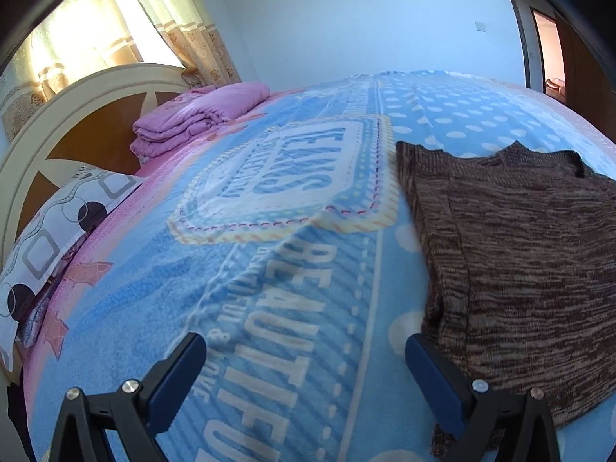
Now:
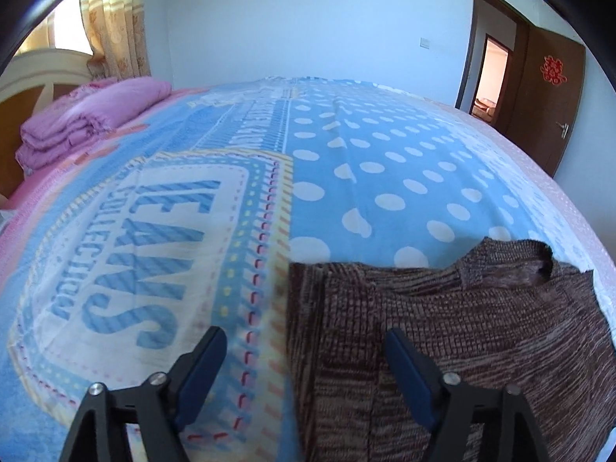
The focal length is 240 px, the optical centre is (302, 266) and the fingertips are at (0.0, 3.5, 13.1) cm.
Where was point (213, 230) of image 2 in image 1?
[347, 146]
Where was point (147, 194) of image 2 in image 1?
[293, 138]
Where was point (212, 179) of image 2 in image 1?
[340, 127]
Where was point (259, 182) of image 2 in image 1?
[370, 126]
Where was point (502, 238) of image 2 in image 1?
[539, 151]
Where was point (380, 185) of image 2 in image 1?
[449, 128]
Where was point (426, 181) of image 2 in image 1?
[483, 126]
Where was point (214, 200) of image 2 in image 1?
[343, 135]
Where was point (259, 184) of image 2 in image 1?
[371, 127]
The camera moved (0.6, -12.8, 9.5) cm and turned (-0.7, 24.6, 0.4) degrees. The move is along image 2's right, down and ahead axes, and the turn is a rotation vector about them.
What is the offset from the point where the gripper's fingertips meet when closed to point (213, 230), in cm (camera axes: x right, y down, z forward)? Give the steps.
Same point in image 1: (347, 146)
Lens distortion: too large to triangulate
Depth by eye ≈ 17.6 cm
Right of the camera ≈ -6.9 cm
Down from the camera ≈ -2.8 cm
From the fingertips = (right, down, depth) − fingertips = (-6.9, -2.8, 17.6) − (0.0, 3.5, 13.1) = (-6.9, -6.3, 4.5) cm
Between the fingers? no
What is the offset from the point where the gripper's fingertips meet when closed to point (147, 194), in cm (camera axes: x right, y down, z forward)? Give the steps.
Same point in image 1: (293, 138)
Lens distortion: too large to triangulate
Depth by eye ≈ 20.7 cm
Right of the camera ≈ -16.5 cm
Down from the camera ≈ -7.6 cm
From the fingertips = (right, down, depth) − fingertips = (-16.5, -7.6, 20.7) − (0.0, 3.5, 13.1) = (-16.5, -11.1, 7.6) cm
Between the fingers? no
